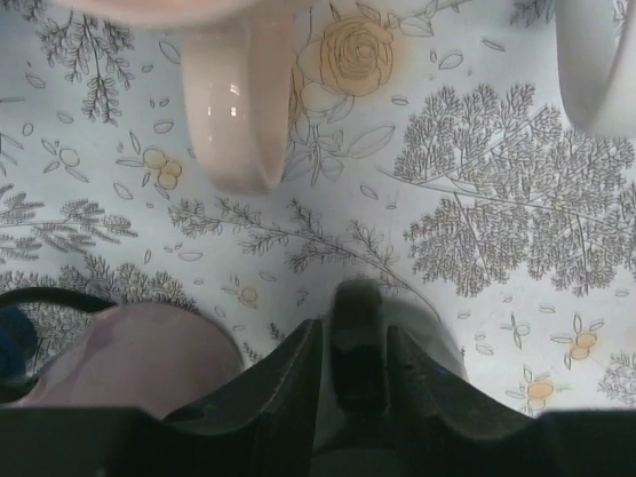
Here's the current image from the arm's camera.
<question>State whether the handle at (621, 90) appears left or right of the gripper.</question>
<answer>right</answer>
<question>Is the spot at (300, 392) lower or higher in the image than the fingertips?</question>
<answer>lower</answer>
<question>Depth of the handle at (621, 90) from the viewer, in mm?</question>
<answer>89</answer>
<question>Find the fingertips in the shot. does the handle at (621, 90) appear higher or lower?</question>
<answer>higher</answer>
